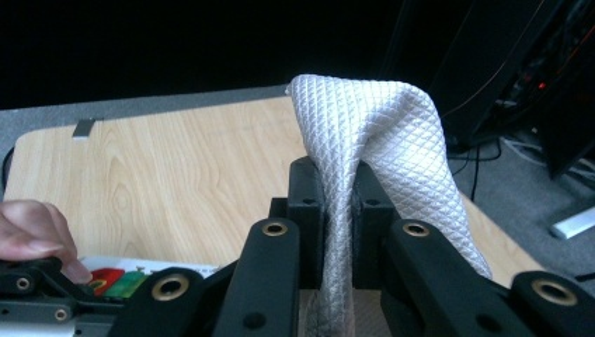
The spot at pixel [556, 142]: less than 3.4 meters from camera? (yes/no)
yes
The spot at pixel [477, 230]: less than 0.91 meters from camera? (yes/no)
yes
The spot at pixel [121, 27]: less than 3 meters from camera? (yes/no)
yes
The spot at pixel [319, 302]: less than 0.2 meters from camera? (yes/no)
yes
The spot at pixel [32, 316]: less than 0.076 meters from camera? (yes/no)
no
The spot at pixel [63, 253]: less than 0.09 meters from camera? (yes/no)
no
